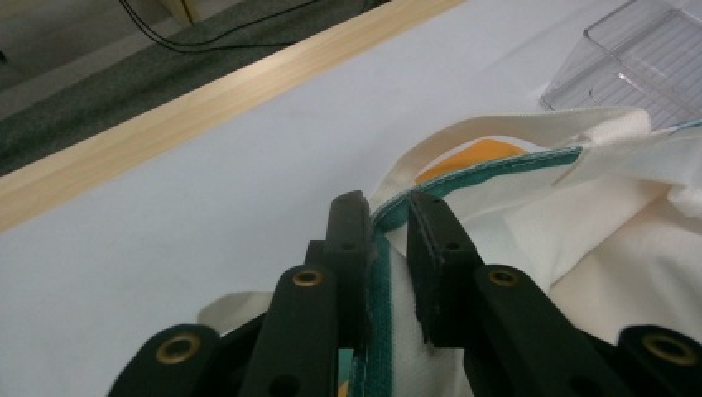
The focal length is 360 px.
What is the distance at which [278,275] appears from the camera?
26.8 cm

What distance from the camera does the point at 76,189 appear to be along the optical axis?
0.307 m

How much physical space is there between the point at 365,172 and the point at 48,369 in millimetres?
260

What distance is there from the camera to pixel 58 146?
113.7 centimetres

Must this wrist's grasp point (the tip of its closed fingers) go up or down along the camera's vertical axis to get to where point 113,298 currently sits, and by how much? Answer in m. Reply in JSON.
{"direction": "down", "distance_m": 0.064}

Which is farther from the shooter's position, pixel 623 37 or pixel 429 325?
pixel 623 37

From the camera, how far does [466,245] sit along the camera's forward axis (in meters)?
0.081

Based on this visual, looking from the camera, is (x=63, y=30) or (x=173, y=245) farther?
(x=63, y=30)

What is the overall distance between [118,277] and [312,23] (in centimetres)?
141.1

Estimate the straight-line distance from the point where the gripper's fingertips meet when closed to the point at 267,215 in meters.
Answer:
0.191

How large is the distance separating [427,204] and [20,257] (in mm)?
314

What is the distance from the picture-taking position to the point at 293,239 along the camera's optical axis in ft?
0.922

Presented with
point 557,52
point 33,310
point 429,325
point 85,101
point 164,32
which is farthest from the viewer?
point 164,32

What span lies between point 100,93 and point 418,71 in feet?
4.252

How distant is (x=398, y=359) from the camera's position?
0.279 ft

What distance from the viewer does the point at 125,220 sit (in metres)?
0.281

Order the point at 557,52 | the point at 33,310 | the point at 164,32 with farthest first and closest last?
the point at 164,32, the point at 557,52, the point at 33,310

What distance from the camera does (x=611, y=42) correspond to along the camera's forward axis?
1.291 ft

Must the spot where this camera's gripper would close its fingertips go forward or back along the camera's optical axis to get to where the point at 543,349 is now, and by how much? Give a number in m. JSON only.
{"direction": "back", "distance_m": 0.060}

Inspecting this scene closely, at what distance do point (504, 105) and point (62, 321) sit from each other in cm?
40.5

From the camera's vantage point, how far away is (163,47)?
134.0cm

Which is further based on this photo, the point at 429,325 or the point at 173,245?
the point at 173,245

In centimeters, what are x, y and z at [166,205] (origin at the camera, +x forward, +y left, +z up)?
(28.9, 14.9, -0.6)

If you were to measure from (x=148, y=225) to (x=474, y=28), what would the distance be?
383 millimetres

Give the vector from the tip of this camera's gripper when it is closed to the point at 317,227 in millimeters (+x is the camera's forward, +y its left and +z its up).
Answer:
(172, 37, -15)

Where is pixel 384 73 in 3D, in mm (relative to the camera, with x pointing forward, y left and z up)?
(363, -34, 127)

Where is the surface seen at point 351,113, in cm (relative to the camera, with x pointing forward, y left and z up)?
(33.8, -0.1, 8.0)
